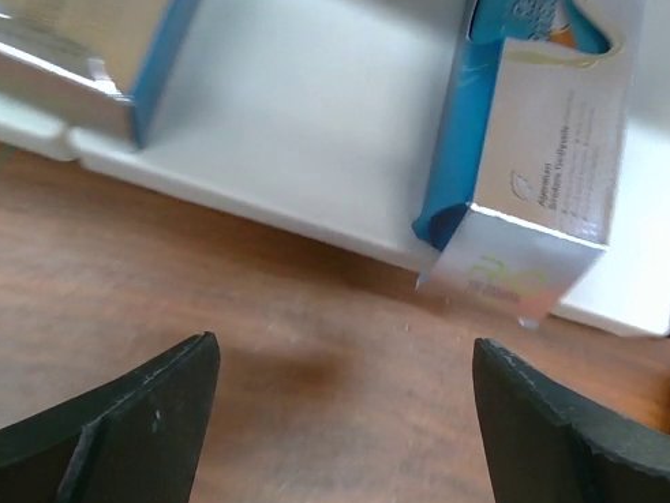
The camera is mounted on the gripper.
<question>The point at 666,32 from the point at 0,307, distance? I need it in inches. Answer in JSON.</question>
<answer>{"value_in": 11.0}</answer>
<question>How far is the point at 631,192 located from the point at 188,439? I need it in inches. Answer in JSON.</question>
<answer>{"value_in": 7.4}</answer>
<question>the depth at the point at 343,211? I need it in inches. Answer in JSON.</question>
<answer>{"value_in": 7.1}</answer>
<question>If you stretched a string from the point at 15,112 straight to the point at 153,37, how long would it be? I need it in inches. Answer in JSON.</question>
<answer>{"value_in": 2.2}</answer>
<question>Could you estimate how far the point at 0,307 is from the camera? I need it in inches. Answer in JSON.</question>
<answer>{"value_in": 7.0}</answer>
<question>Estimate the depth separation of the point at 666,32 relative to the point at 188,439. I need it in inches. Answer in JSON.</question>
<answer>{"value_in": 3.7}</answer>
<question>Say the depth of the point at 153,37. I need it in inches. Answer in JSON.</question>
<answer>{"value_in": 5.2}</answer>
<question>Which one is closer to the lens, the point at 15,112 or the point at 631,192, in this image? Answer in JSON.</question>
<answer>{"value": "point at 15,112"}</answer>
